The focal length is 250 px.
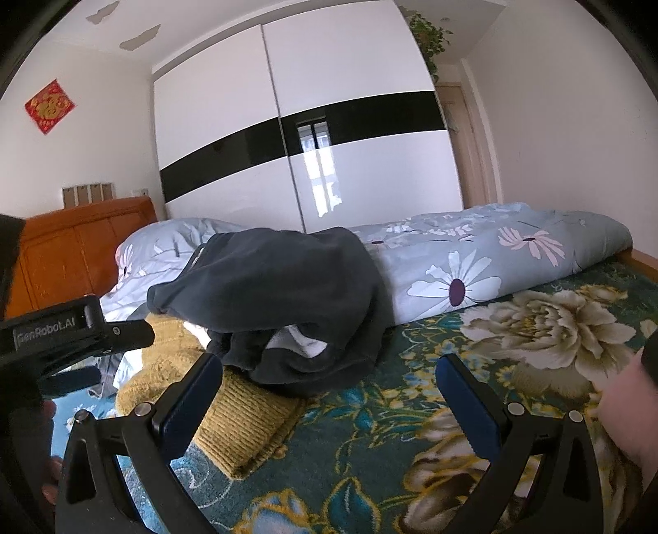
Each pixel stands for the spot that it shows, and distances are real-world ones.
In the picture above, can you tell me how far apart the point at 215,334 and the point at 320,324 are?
0.118 metres

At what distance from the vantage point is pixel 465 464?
0.417ft

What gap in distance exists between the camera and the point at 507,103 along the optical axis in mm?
1576

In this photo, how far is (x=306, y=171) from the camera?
1406 mm

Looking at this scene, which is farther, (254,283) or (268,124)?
(268,124)

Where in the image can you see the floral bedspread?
(473,370)

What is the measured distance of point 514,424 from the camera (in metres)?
0.051

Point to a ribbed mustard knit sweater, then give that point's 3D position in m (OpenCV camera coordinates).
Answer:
(243,423), at (-0.079, 0.131, 0.199)

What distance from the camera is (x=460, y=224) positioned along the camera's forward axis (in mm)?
685

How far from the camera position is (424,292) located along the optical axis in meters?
0.341

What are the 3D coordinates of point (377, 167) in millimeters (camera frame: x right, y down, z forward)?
(291, -676, 1351)

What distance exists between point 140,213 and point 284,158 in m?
0.980

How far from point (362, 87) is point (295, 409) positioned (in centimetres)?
164.7

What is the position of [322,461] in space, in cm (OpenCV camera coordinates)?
(-0.5, 14.8, 17.1)

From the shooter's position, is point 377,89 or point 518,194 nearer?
point 377,89

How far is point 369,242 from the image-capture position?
2.370 feet

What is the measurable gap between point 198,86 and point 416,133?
5.183 ft

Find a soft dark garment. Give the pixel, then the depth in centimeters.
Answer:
(280, 284), 26.6 centimeters

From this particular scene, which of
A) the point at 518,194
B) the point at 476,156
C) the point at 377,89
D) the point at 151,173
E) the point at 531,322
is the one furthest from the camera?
the point at 476,156

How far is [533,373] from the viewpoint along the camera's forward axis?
0.178 meters
